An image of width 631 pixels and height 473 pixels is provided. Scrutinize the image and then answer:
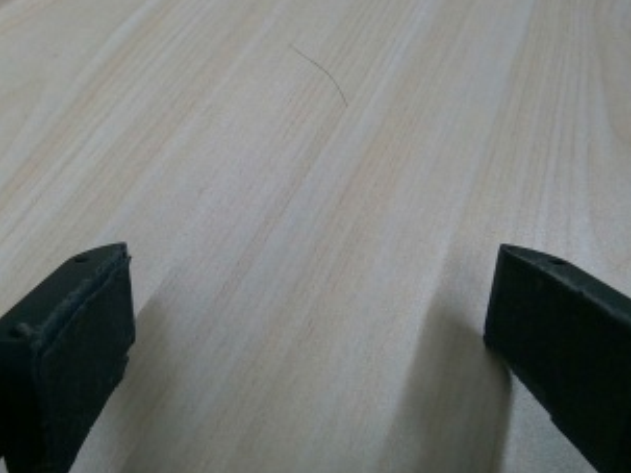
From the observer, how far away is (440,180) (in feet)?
0.421

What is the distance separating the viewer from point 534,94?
0.481ft

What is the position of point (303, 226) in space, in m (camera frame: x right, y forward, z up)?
(-0.003, 0.118, 0.003)

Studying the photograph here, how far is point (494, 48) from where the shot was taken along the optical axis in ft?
0.510

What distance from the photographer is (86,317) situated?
0.067 m

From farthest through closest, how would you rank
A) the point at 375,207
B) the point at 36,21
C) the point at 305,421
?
the point at 36,21 → the point at 375,207 → the point at 305,421

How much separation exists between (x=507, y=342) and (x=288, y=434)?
0.156 feet

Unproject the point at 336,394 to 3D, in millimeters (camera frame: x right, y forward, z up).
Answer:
(4, 99, -35)

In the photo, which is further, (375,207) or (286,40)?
(286,40)

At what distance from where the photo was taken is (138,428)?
0.092 m

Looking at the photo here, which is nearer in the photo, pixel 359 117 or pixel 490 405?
pixel 490 405

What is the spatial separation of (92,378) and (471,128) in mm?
120

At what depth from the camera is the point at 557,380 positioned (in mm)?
80

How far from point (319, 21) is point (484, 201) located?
0.083m

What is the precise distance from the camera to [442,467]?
9.4 centimetres

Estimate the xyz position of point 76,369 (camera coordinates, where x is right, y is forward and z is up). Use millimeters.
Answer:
(-35, 63, -20)

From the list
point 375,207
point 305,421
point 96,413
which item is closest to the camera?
point 96,413

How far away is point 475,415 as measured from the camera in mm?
100

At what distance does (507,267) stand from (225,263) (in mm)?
62

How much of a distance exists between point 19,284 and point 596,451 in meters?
0.121

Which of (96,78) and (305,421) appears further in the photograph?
(96,78)

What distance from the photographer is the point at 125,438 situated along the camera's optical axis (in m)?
0.090

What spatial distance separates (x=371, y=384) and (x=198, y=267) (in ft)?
0.160
